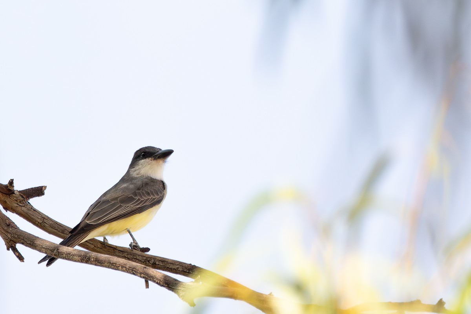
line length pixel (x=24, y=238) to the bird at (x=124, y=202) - 8.2 in.
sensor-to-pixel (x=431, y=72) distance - 17.0 in.
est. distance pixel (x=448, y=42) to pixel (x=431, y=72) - 0.8 in.
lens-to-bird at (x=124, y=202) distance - 34.0 in.
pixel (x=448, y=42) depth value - 16.9 in.
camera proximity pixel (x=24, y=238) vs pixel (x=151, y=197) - Pixel (x=24, y=238).
